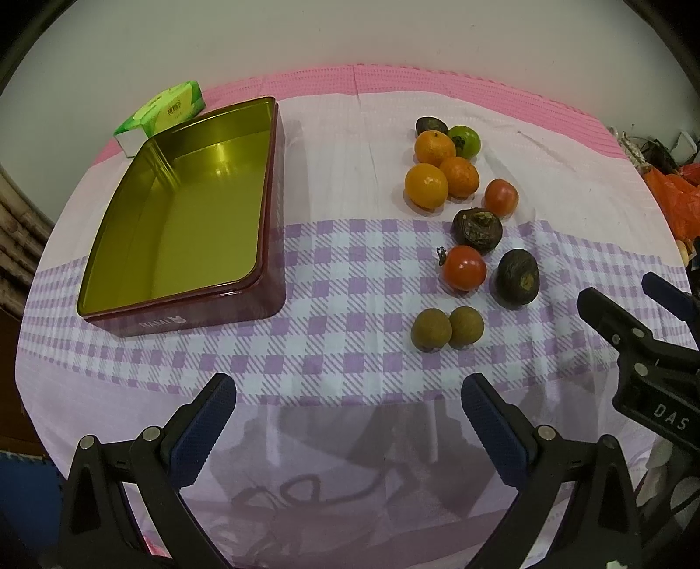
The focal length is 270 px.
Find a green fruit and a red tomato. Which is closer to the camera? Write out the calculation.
Green fruit: pixel (467, 143), depth ~ 22.1 cm
Red tomato: pixel (463, 265), depth ~ 16.3 cm
Depths: 16.3 < 22.1
Closer: red tomato
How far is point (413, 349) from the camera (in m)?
0.17
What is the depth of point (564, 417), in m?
0.14
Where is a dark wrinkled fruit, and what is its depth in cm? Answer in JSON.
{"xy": [477, 228], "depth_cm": 18.2}
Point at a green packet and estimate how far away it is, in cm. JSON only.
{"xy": [178, 103], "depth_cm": 27.1}
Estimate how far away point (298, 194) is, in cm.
22.3
